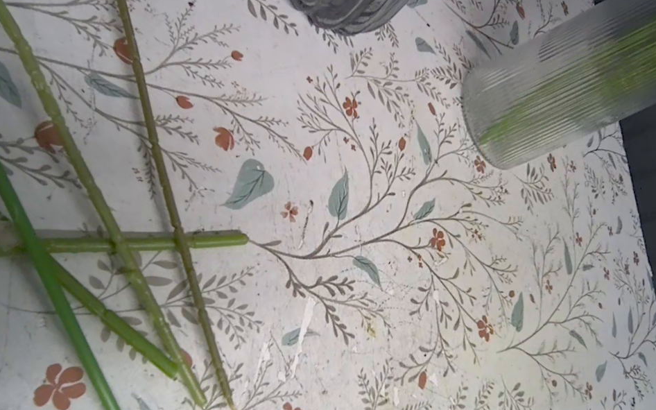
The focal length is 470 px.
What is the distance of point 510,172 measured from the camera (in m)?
0.415

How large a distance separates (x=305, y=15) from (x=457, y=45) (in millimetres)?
160

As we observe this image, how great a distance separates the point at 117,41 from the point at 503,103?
0.270 m

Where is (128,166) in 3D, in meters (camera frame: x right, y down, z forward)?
(-0.089, -0.015, 0.214)

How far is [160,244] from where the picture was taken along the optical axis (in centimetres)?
20.8

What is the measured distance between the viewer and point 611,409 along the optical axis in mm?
433

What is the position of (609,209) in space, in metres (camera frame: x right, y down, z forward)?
(0.325, 0.007, 0.531)

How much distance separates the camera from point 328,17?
29.3cm

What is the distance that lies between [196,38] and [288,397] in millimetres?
178

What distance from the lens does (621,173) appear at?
0.577 meters

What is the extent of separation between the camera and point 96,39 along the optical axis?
8.68 inches

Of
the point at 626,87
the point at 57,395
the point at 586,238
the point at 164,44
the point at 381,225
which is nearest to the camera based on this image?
the point at 57,395

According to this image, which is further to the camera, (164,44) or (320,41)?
(320,41)

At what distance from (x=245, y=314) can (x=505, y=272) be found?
9.39 inches

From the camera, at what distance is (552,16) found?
0.543 m

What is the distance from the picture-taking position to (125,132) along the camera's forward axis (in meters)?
0.217

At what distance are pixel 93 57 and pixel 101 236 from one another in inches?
2.96

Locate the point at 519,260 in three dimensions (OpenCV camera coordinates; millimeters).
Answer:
(164, 46, 393)

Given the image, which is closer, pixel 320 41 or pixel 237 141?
pixel 237 141

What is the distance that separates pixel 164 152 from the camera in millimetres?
225

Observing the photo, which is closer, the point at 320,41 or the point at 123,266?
the point at 123,266

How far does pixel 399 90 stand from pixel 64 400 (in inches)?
10.65

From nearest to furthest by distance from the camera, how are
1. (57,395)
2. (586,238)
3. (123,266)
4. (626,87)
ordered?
(57,395) → (123,266) → (626,87) → (586,238)
